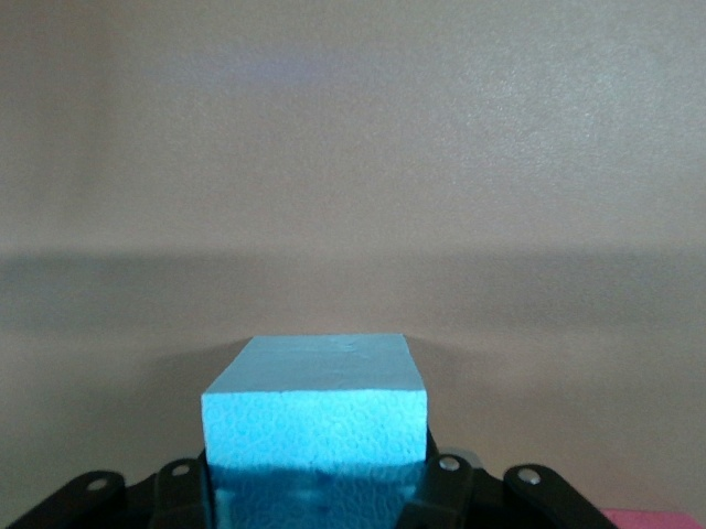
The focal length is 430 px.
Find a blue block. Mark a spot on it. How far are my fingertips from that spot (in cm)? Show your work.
Where the fingertips would meet: at (327, 421), depth ~ 16.4 cm
Blue block: at (314, 419), depth ~ 10.9 cm
Ahead = object depth - fingertip depth = 10.9 - 16.4 = -5.5 cm
Right of the fingertips ~ 0.0 cm
Down from the fingertips ~ -2.1 cm
Total distance = sqrt(ahead**2 + right**2 + down**2) = sqrt((-5.5)**2 + 0.0**2 + (-2.1)**2) = 5.9 cm
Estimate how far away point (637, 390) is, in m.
0.17
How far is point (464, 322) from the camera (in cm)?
17.0
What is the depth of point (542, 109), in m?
0.16
